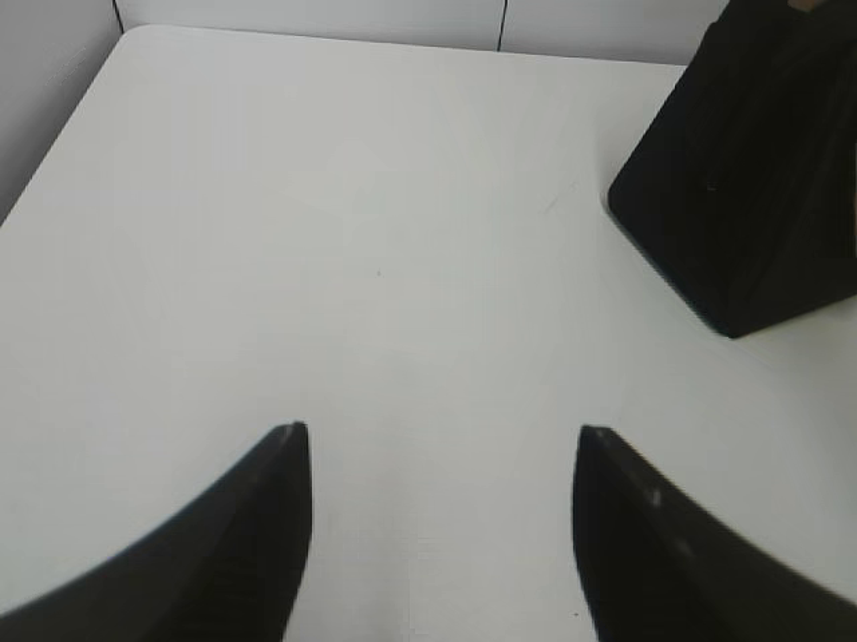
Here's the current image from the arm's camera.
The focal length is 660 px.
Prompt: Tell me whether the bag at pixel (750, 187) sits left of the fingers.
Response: No

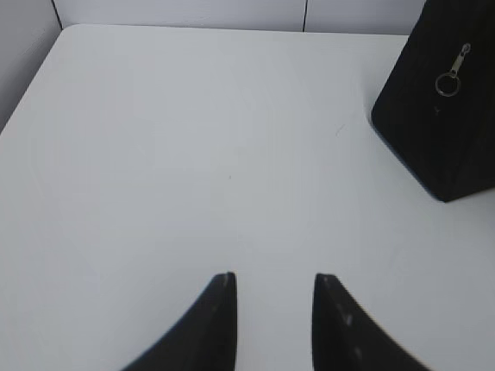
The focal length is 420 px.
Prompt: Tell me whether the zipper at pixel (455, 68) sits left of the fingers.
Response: No

